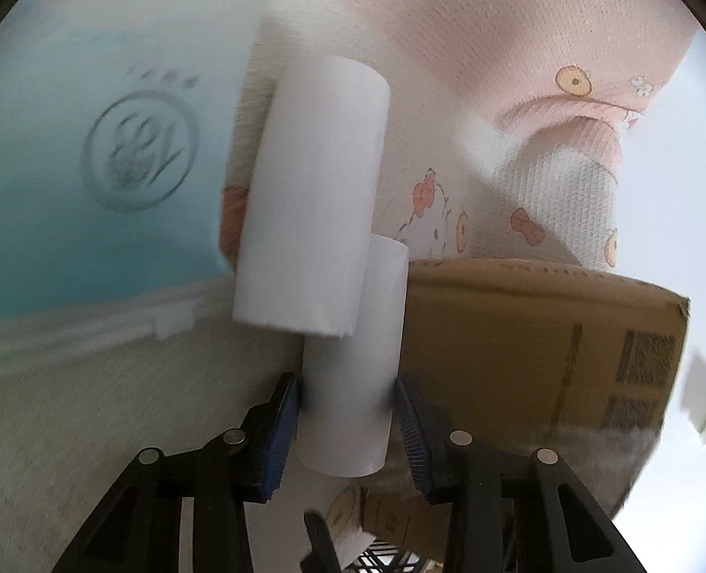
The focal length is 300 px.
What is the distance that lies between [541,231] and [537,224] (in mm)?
11

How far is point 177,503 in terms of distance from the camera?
5.7 centimetres

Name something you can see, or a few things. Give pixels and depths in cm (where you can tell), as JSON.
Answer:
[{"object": "round embossed emblem", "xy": [91, 177]}, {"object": "white cardboard tube", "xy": [353, 370], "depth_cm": 11.4}, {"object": "brown cardboard box", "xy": [527, 340], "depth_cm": 12.9}, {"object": "pink cartoon-print mesh mat", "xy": [478, 80]}]

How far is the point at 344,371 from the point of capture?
114mm

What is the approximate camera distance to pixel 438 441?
7.5cm

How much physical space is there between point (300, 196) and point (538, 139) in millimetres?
419

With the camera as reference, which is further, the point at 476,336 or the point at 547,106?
the point at 547,106

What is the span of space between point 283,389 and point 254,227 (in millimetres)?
60

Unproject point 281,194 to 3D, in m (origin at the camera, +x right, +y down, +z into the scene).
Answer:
(-0.022, -0.028, 0.086)

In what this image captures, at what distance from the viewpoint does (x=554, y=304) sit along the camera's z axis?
4.81 inches

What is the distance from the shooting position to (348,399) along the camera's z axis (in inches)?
4.47

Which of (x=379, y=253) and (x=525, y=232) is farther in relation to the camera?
(x=525, y=232)

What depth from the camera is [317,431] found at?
4.43 inches

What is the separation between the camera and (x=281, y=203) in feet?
0.283

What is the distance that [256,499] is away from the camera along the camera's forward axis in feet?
0.195

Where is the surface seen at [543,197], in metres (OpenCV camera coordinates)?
(0.266, -0.129, 0.347)

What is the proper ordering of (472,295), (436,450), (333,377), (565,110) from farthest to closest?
(565,110) → (472,295) → (333,377) → (436,450)

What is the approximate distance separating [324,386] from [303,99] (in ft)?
0.354
